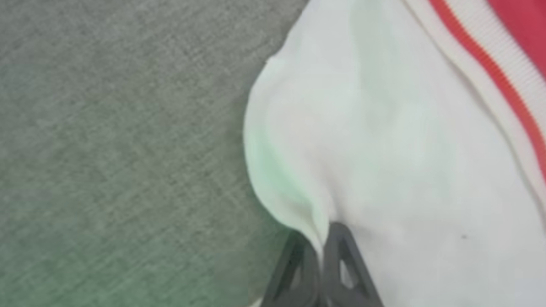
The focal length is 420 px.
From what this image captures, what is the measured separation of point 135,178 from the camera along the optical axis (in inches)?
4.08

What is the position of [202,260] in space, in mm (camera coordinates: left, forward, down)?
(17, 102, 26)

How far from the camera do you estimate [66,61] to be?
0.352ft

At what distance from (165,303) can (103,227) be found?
2.3 cm

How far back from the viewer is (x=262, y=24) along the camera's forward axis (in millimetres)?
112

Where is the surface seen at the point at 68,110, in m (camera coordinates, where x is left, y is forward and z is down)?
(0.048, 0.105, -0.010)

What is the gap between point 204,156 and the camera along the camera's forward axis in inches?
4.15

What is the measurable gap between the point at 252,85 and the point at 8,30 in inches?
2.36

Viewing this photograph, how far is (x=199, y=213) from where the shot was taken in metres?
0.103

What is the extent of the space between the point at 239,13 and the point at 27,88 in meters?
0.054

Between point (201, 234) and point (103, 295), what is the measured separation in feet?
0.083

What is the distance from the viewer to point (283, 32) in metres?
0.112

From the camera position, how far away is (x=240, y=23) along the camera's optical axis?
112mm

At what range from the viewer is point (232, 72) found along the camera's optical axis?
0.359 feet

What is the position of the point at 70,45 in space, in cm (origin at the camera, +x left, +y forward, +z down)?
(4.9, 10.8, -2.6)

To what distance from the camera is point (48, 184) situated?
0.102 meters

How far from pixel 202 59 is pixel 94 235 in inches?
1.96

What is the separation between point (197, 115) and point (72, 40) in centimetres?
3.5
